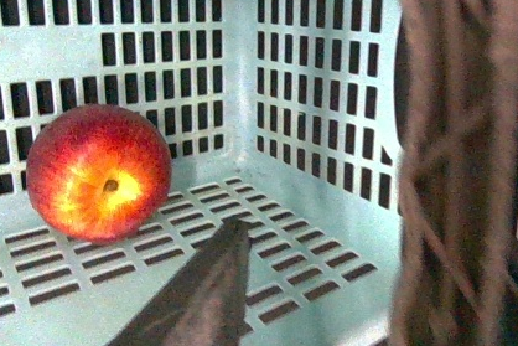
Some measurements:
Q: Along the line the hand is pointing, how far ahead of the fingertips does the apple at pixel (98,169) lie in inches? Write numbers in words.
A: Six inches
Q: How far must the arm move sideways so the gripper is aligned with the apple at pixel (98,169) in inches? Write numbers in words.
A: Five inches left
